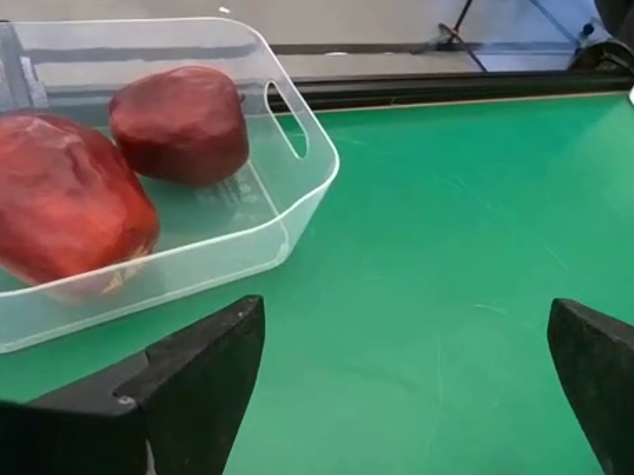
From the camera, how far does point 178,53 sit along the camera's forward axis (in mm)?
293

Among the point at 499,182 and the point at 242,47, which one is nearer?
the point at 242,47

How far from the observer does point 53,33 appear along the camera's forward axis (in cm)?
28.4

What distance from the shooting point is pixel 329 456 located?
9.37 inches

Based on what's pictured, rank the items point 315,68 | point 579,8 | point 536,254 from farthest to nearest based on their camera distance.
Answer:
point 579,8
point 315,68
point 536,254

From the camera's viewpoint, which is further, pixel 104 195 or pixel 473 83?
pixel 473 83

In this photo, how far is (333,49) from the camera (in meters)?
2.233

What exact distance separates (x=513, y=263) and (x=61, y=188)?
0.307m

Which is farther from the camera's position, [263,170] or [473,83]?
[473,83]

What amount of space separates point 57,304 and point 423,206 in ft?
0.849

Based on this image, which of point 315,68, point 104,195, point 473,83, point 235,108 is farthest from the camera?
point 315,68

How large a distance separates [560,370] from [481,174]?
1.093 ft

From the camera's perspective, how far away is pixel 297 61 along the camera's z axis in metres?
2.099

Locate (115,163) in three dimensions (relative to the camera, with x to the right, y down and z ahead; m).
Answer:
(-0.100, -0.037, 0.232)

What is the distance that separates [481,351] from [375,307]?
0.079 m

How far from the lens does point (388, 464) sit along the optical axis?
24.1 cm

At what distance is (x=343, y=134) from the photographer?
38.7 centimetres

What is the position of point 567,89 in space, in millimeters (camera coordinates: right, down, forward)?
(305, -181, 521)

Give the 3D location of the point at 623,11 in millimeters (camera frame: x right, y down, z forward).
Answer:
(1855, -1370, 2556)

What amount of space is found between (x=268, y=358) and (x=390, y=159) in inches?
8.05

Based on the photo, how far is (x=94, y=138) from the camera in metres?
0.231

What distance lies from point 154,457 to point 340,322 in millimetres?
222

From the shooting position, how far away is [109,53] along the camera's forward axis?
0.295 meters
